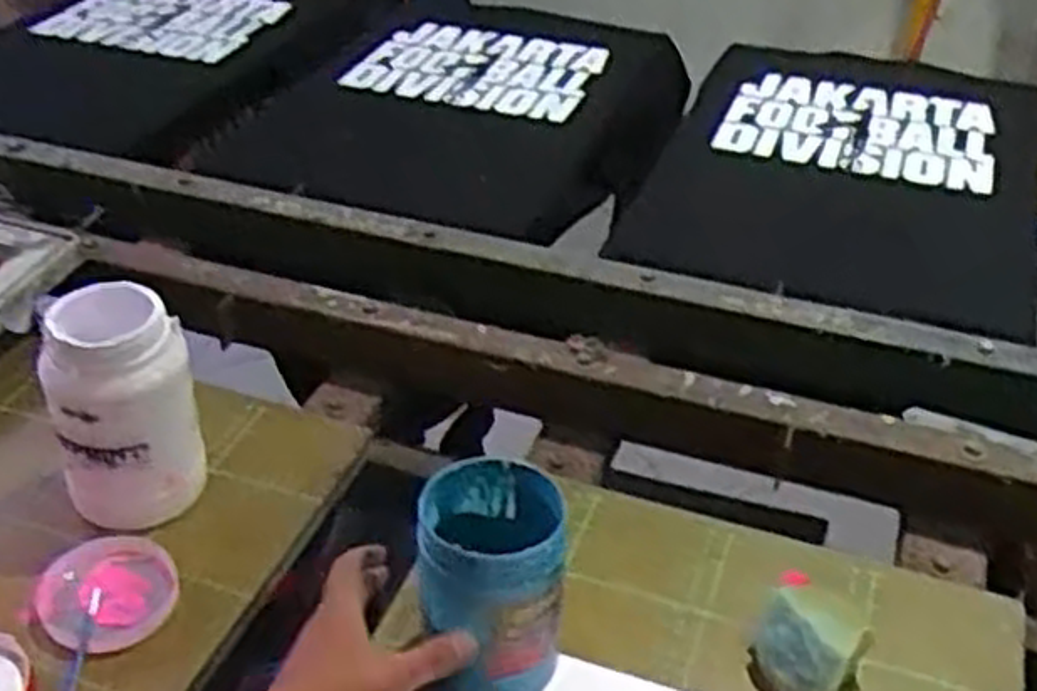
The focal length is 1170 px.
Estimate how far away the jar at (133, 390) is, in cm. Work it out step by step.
Edge pixels: (91, 285), (156, 527)
Actual size ≈ 18.0 cm
Size in pixels = sqrt((156 - 91)^2 + (527 - 285)^2) = 251 px
Depth = focal length * actual size / size in pixels = 1170 * 18.0 / 251 = 83.9 cm
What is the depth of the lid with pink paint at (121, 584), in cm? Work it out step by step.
Edge pixels: (32, 595), (179, 595)
Actual size ≈ 10.0 cm
Size in pixels = 179 - 32 = 147 px
Depth = focal length * actual size / size in pixels = 1170 * 10.0 / 147 = 79.6 cm
